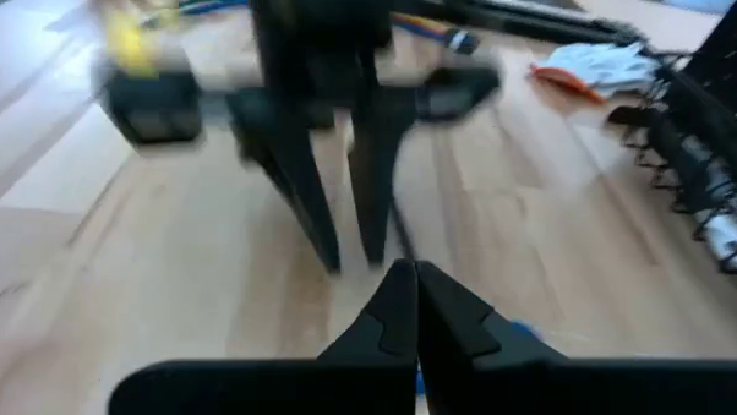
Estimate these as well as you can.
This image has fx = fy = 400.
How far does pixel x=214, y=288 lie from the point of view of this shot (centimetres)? 20 cm
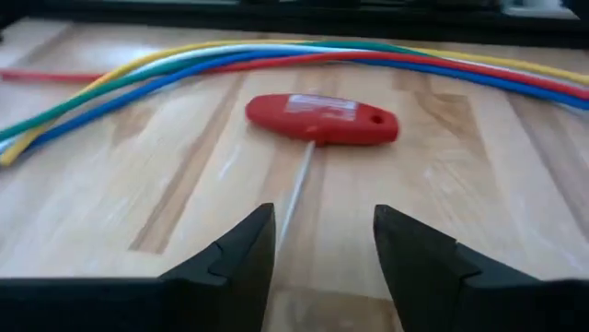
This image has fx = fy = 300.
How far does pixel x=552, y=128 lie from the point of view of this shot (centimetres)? 14 cm
